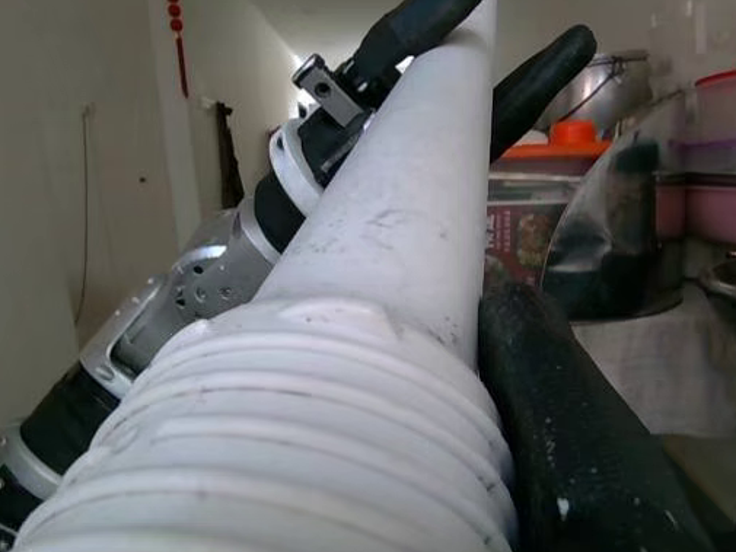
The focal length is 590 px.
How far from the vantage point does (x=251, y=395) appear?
0.230 ft

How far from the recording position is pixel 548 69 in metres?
0.21

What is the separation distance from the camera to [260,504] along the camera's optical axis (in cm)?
5.8

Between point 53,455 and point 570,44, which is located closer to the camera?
point 570,44

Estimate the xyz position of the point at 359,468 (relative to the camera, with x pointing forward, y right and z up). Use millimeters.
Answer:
(64, -1, -20)

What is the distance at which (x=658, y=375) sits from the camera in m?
0.91

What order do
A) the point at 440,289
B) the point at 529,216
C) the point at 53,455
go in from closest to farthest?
the point at 440,289
the point at 53,455
the point at 529,216

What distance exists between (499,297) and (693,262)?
3.315 ft

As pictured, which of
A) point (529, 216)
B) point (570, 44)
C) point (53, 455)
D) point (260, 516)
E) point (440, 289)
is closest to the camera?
point (260, 516)

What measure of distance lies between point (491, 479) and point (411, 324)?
0.02 metres

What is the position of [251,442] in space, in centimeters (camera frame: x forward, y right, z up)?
(6.4, -1.2, -1.8)

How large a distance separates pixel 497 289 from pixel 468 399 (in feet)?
0.07

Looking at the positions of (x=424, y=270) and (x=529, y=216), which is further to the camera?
(x=529, y=216)

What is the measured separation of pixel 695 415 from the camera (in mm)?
903

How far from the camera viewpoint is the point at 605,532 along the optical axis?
0.06m

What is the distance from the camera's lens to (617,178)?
34.18 inches

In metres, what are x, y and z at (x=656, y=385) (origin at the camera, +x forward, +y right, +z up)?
(0.908, 0.458, -0.173)

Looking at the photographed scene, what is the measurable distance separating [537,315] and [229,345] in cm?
4.0

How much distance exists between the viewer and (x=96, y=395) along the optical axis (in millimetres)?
293

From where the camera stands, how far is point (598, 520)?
2.41 inches

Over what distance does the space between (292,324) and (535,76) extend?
17.3cm

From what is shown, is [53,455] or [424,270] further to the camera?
[53,455]

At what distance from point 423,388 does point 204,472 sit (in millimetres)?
26
